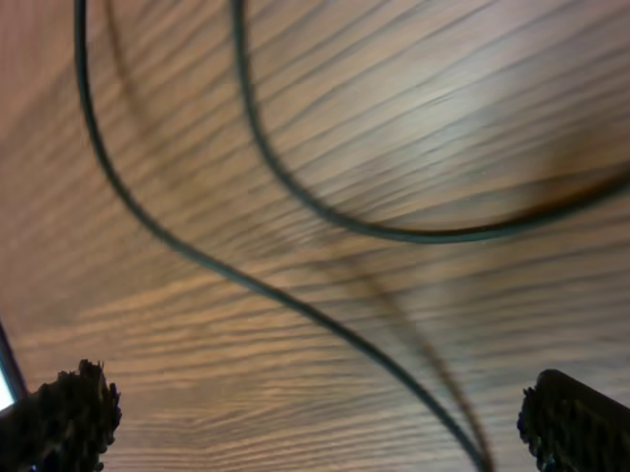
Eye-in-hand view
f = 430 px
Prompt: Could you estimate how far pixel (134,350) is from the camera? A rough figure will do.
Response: Somewhere near 24 cm.

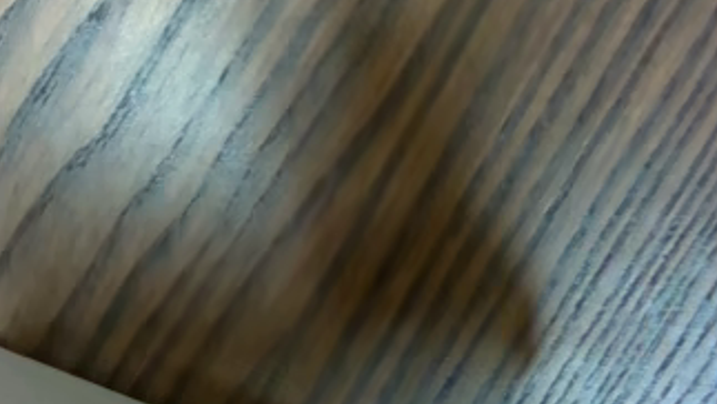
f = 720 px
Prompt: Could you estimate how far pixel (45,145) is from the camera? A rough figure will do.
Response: Somewhere near 11 cm.

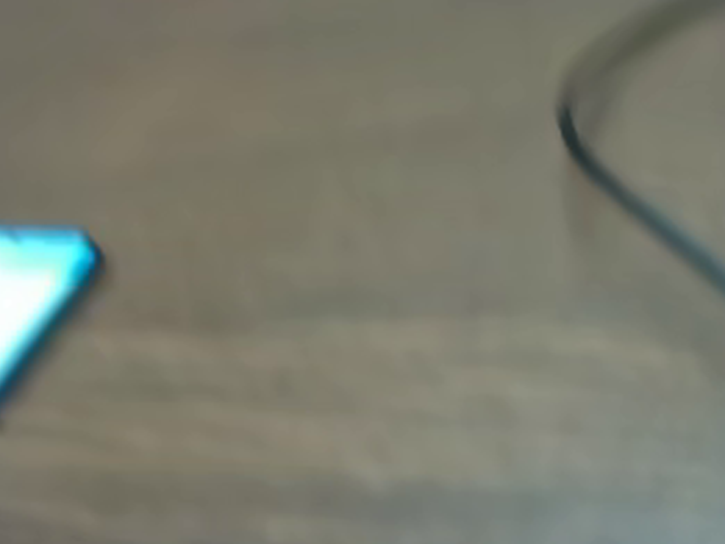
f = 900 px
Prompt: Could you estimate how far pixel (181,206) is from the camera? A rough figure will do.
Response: Somewhere near 36 cm.

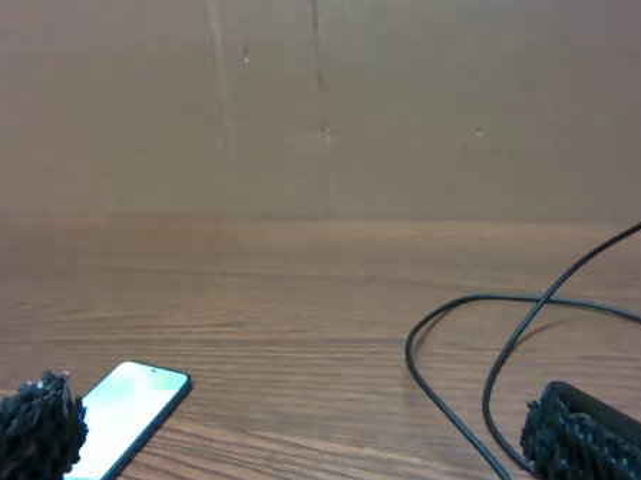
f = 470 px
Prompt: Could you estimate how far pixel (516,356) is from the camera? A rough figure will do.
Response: Somewhere near 37 cm.

